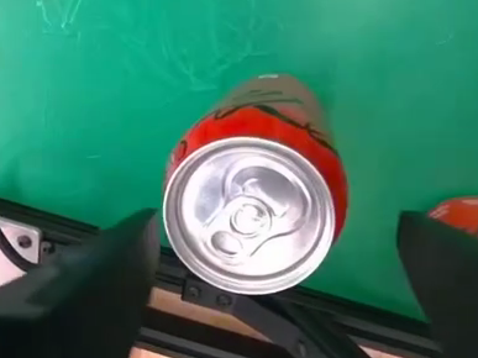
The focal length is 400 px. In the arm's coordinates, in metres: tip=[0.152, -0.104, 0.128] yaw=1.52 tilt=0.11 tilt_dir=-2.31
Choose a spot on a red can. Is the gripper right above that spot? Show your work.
Red can: pixel (255, 183)
Spot straight below the gripper: (280, 220)
Error right in the picture ~ -0.008 m
Error up in the picture ~ 0.012 m
Picture right, in the arm's axes = (cos(yaw), sin(yaw)) = (cos(1.52), sin(1.52)) = (0.051, 0.999)
Picture up, in the arm's axes = (-sin(yaw), cos(yaw)) = (-0.999, 0.051)
Move = error right * picture right + error up * picture up = -0.008 * (0.051, 0.999) + 0.012 * (-0.999, 0.051) = (-0.012, -0.007) m
New position = tip + move = (0.152, -0.104) + (-0.012, -0.007) = (0.140, -0.111) m
Distance to move = sqrt((-0.012)**2 + (-0.007)**2) = 0.014 m
Lined up (within 0.02 m)? 0.014 < 0.02, so yes
